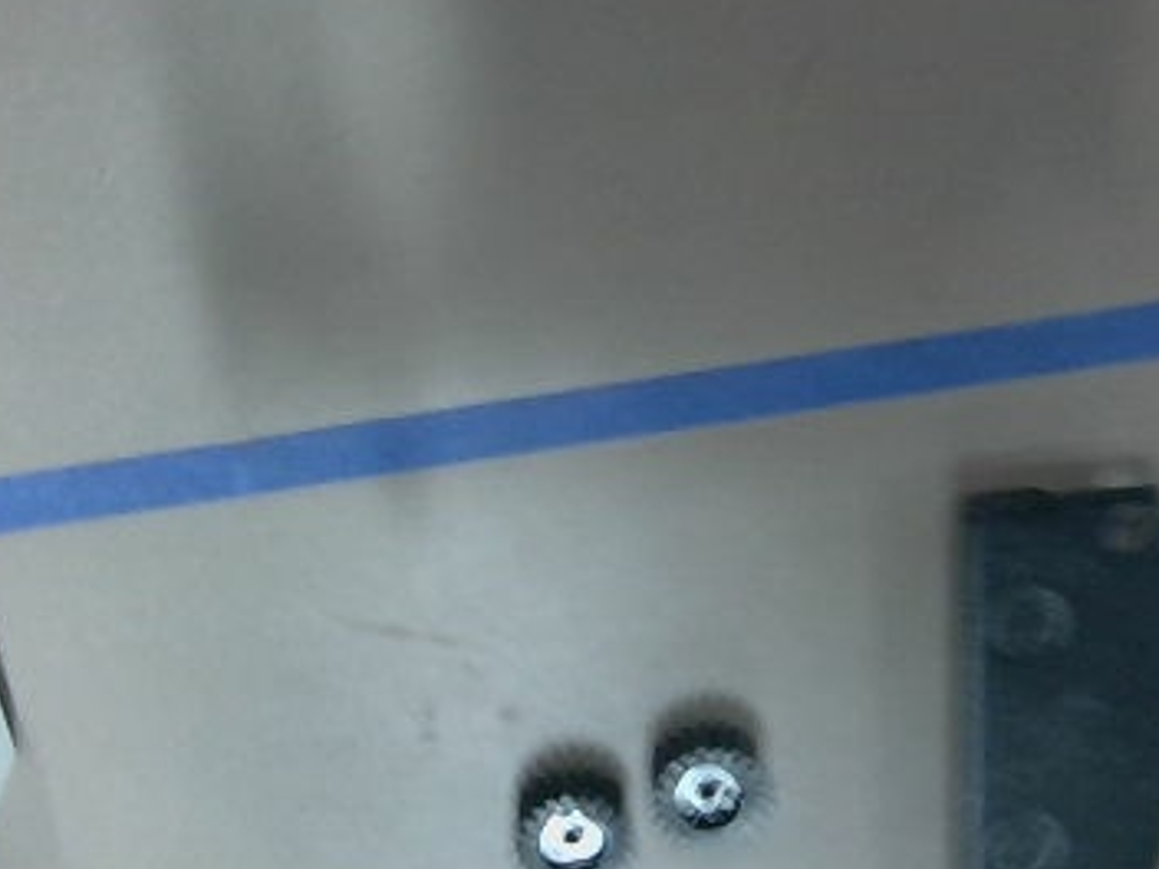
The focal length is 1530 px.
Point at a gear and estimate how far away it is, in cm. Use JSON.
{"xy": [709, 771], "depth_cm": 27.9}
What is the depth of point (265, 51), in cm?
23.7
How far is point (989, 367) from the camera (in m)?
0.258
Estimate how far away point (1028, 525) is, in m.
0.259
